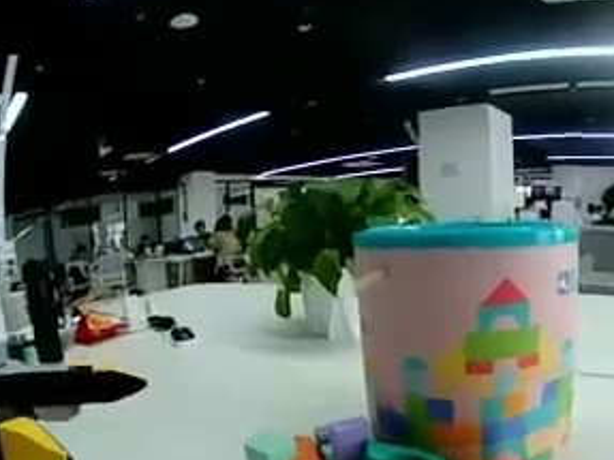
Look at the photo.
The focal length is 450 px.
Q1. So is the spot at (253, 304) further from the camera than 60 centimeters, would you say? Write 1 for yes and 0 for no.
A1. 1

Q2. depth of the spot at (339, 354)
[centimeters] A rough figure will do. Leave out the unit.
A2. 70

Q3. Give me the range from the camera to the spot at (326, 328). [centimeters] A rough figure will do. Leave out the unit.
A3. 83

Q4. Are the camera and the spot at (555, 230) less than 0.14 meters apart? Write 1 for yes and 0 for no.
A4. 0

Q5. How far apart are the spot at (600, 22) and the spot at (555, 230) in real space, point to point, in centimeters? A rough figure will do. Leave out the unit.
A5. 369

